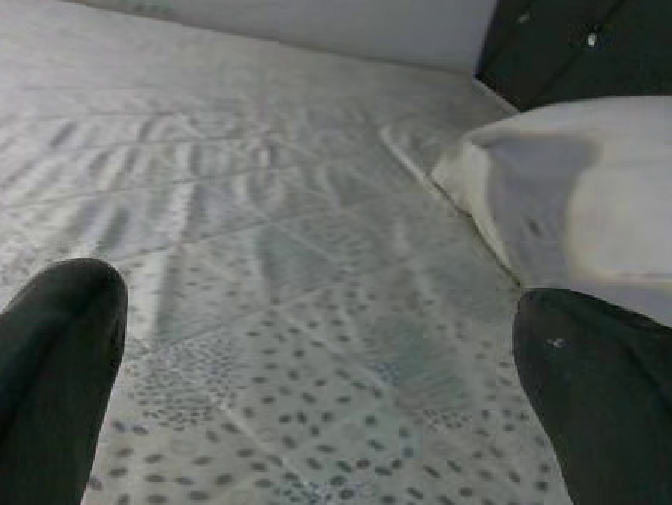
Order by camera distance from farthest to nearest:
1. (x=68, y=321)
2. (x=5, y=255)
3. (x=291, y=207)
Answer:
(x=291, y=207)
(x=5, y=255)
(x=68, y=321)

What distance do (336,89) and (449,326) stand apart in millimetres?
692

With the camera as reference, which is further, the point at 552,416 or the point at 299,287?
the point at 299,287

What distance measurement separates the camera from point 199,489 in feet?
0.897

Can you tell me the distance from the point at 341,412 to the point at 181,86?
65.1 cm

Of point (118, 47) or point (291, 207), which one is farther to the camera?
point (118, 47)

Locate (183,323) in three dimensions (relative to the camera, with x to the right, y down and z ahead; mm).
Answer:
(-96, 45, 380)

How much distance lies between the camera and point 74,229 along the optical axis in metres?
0.448

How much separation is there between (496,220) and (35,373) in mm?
556

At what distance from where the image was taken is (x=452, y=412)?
1.230 ft

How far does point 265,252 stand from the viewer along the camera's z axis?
1.606 ft

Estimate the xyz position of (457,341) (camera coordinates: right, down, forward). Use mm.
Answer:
(87, 64, 449)

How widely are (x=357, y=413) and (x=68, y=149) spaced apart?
40.4 centimetres

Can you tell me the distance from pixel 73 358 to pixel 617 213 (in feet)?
1.390

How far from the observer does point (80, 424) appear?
7.9cm

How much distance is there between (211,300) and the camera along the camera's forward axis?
1.347 feet

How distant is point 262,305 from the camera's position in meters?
0.421

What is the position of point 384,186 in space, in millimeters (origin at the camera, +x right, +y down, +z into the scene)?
(54, -74, 701)

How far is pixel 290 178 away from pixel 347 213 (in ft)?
0.276

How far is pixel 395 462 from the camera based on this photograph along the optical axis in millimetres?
323

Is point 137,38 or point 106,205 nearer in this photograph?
point 106,205

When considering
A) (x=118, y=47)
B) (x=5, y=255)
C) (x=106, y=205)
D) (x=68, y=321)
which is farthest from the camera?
(x=118, y=47)

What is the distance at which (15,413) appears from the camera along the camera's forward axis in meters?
0.060
